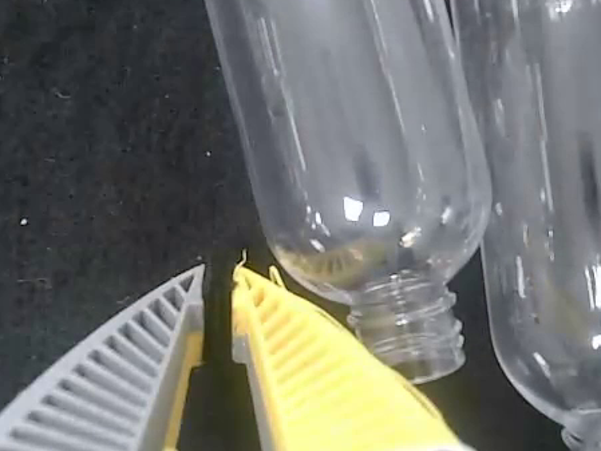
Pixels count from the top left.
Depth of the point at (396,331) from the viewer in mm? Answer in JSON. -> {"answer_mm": 115}
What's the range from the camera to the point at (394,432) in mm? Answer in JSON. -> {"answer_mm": 87}
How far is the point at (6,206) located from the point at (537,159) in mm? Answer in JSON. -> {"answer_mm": 117}
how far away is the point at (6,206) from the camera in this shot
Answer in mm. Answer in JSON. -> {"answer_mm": 134}
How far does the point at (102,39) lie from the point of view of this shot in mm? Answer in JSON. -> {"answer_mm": 136}
